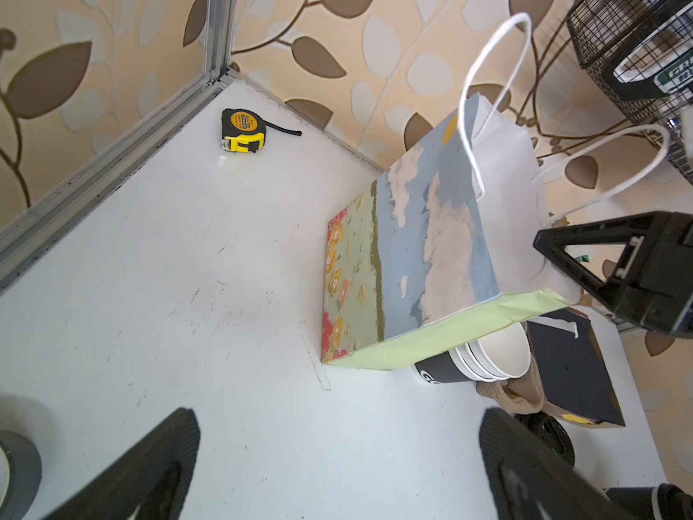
Operator: How far does the camera sit from the point at column 325, row 162?
Robot: 559 mm.
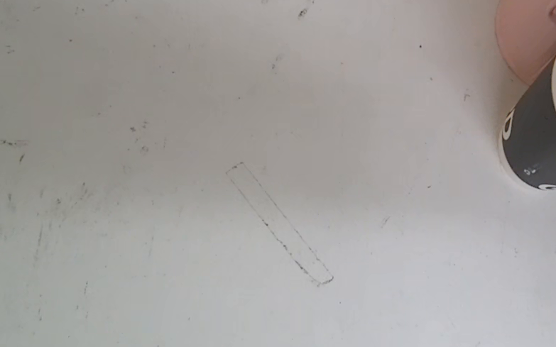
Operator: How far does the camera sit from the point at column 498, row 278?
Robot: 293 mm.
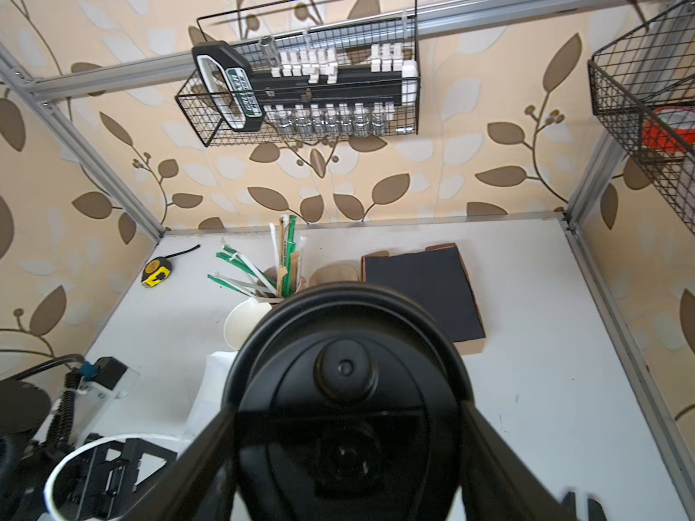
Operator: How far does the camera sit from the point at column 570, row 158?
Robot: 607 mm.
